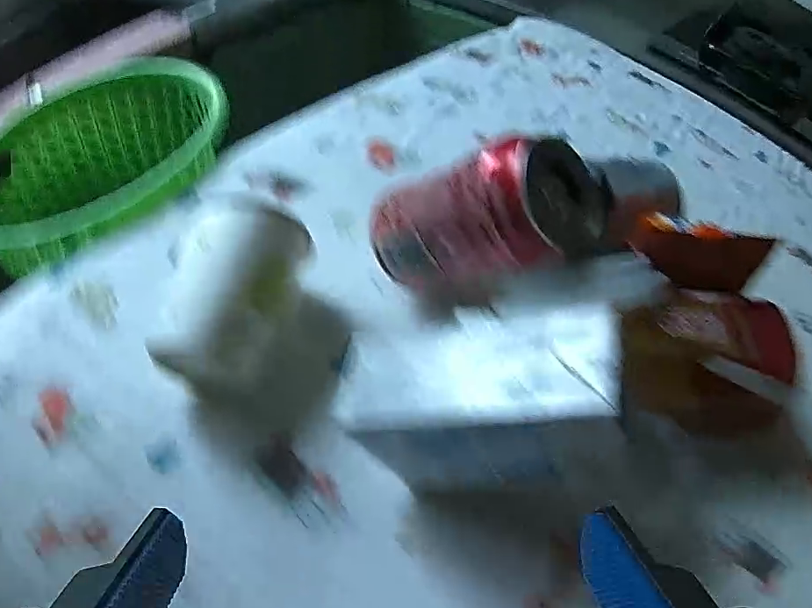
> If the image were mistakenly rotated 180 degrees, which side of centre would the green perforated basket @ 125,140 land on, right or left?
Right
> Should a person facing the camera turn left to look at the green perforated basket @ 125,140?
No
